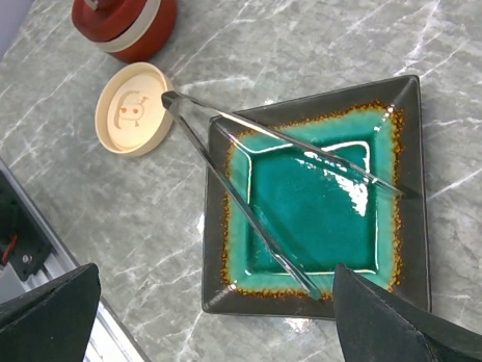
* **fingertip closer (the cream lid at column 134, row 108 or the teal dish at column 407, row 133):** the teal dish
